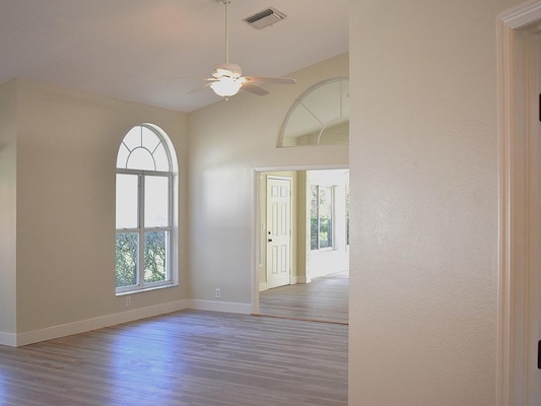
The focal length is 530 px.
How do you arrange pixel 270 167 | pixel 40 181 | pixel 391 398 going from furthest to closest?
pixel 270 167 > pixel 40 181 > pixel 391 398

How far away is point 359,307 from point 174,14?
11.9ft

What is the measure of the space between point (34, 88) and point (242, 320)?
3.93m

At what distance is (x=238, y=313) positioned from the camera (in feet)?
25.6

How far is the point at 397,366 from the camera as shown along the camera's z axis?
2214mm

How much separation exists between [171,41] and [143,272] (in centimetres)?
342

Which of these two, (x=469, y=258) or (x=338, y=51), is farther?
(x=338, y=51)

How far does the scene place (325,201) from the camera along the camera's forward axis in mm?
12580

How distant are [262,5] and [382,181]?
11.1 ft

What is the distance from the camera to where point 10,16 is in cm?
444

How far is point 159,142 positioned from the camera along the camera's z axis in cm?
798

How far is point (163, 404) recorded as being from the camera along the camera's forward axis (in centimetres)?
406

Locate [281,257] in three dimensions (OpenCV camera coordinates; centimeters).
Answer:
(22, 106, 1047)

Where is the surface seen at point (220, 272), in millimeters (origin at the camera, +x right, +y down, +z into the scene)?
(-747, 1043, 7993)

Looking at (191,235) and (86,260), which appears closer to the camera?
(86,260)

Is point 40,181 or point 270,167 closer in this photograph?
point 40,181

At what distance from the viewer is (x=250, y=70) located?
22.9 ft

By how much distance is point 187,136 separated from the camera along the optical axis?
8.32 metres

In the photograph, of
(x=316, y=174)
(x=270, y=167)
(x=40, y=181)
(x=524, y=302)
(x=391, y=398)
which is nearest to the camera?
(x=524, y=302)

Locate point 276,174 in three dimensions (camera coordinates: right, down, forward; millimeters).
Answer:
(116, -557, 10316)

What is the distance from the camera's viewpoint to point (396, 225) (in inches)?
88.6

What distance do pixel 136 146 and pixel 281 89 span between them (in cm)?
222

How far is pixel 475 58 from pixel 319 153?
213 inches
